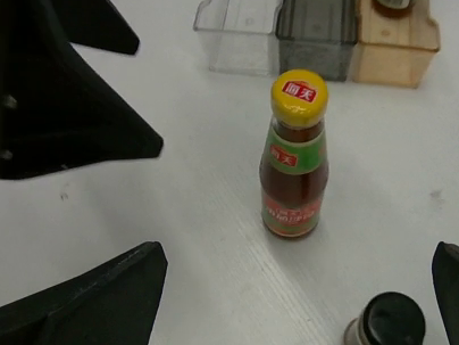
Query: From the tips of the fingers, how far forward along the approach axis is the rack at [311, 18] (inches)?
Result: Approximately 16.2 inches
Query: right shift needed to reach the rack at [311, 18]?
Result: Yes
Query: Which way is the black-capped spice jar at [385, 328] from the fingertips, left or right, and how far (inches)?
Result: 2.2 inches to the right
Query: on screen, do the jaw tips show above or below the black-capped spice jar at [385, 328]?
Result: Above
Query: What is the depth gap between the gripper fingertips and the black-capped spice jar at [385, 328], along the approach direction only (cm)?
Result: Approximately 3.6 centimetres
